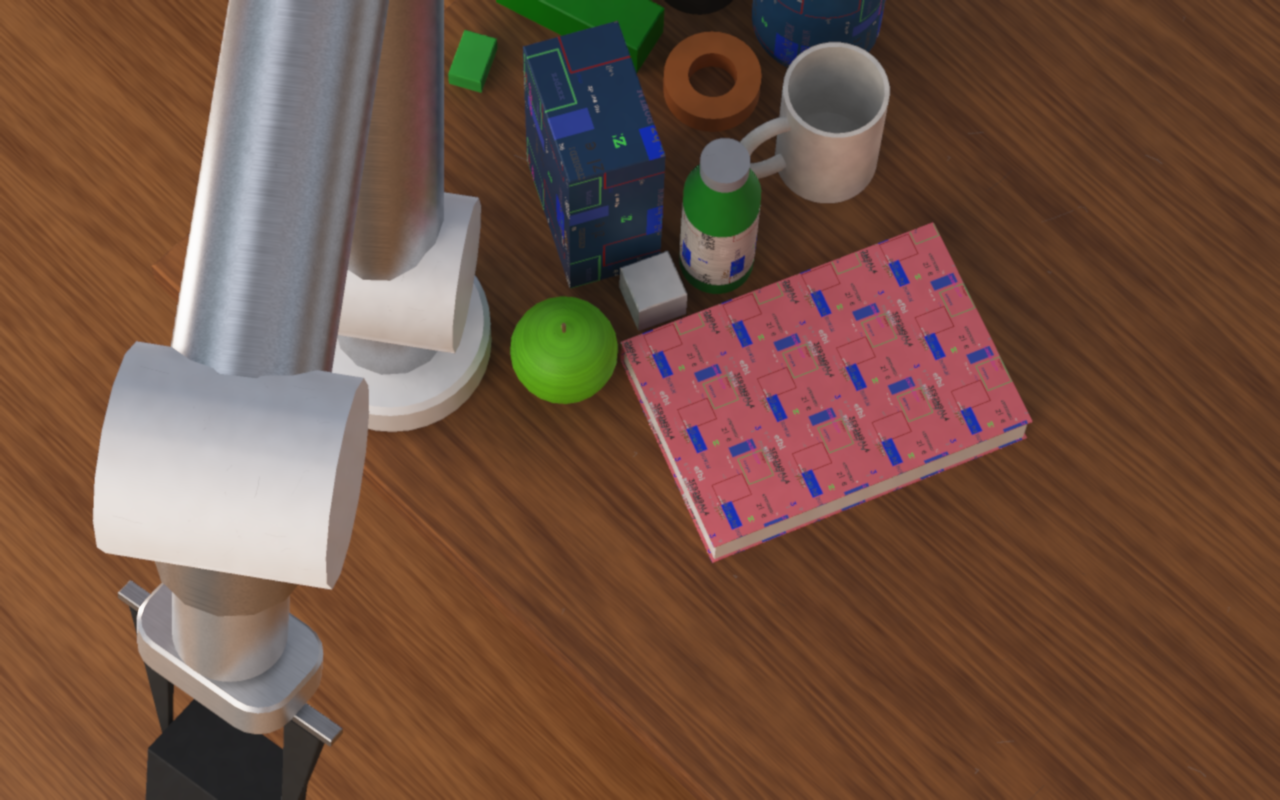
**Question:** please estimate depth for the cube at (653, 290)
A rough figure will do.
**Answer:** 2.1 m.

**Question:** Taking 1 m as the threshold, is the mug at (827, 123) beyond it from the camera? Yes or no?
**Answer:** yes

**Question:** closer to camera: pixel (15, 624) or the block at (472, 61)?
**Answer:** The block at (472, 61), it seems.

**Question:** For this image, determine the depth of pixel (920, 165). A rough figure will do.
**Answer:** It's 2.2 m away.

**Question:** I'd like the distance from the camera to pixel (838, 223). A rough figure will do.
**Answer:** Somewhere near 2.2 m.

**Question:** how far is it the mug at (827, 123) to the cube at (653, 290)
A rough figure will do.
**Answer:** Roughly 0.2 m.

